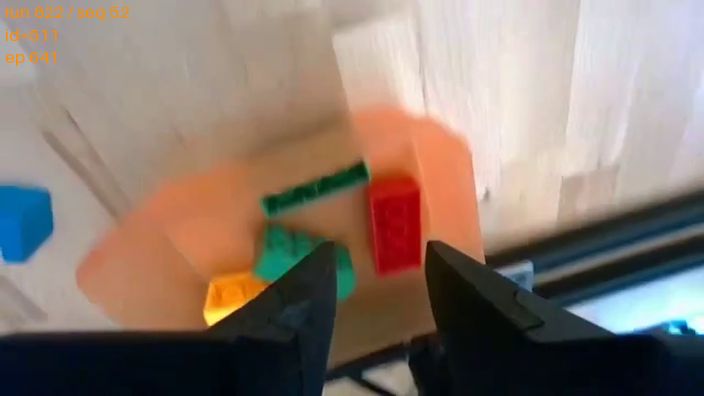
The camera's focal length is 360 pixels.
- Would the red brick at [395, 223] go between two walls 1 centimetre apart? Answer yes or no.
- no
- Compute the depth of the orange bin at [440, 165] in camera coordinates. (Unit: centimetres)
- approximately 23.7 centimetres
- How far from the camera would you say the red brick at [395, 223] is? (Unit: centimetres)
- approximately 22.3 centimetres
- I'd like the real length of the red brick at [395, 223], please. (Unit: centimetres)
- approximately 6.8 centimetres
